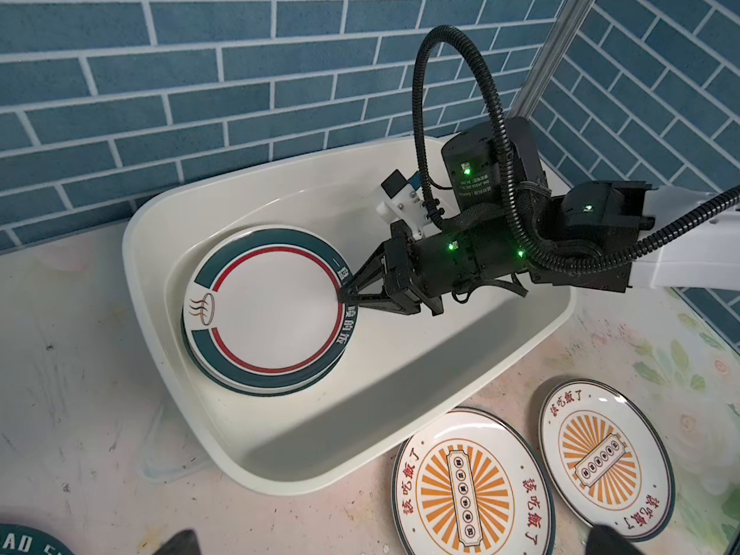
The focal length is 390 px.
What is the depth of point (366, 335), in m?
0.482
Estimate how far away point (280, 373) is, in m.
0.404
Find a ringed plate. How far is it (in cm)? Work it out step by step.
Pixel: (271, 311)
Edges: (251, 229), (285, 394)
Apparent span = √((285 - 251)² + (394 - 229)²) = 168 px
Physical span ≈ 18.4 cm
Distance = focal length × physical span / apparent span = 390 × 18.4 / 168 = 42.7 cm
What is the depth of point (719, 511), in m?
0.496
